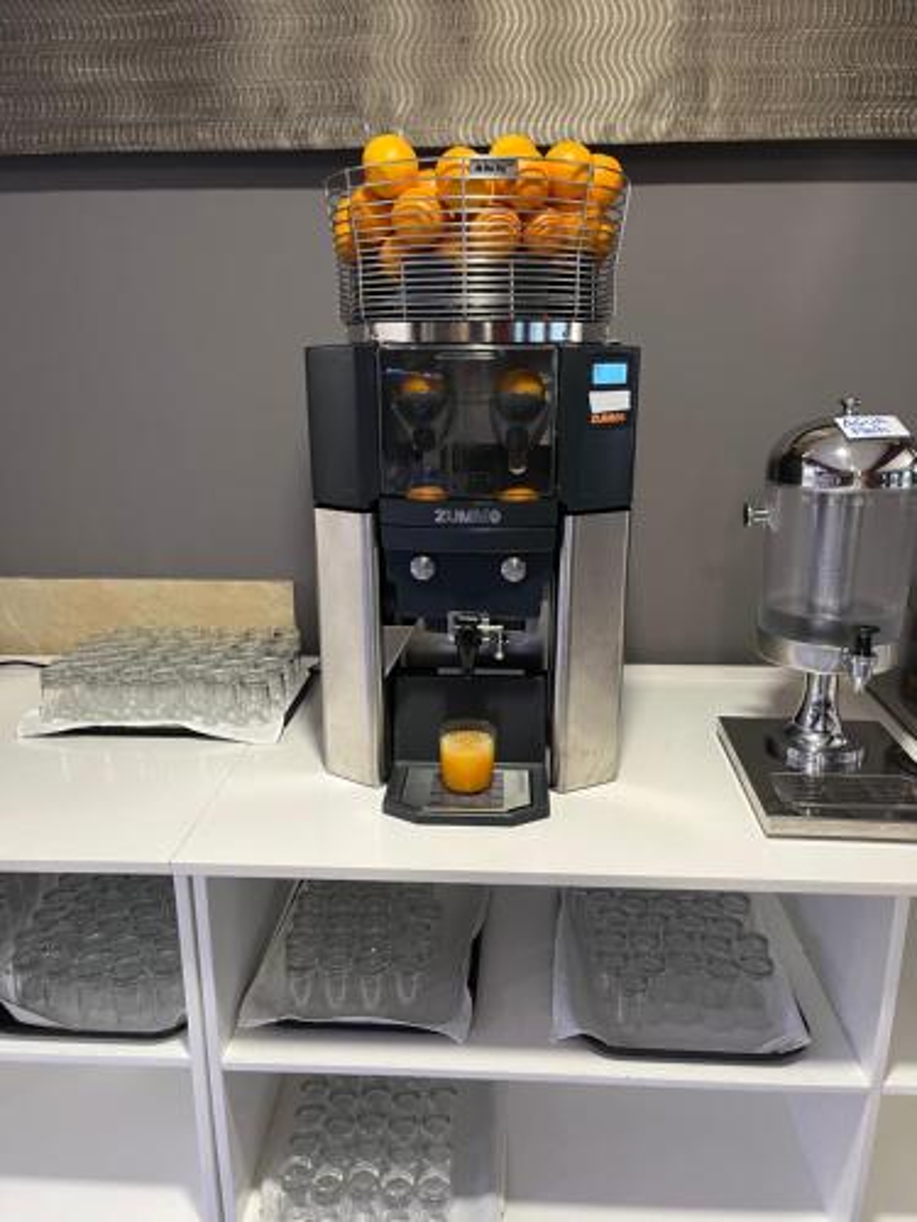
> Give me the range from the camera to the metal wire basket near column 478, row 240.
1.54 metres.
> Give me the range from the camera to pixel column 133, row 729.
1.89 metres.
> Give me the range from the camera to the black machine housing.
1.59 metres.
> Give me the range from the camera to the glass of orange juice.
1.66 metres.
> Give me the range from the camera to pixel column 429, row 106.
1.96 metres.
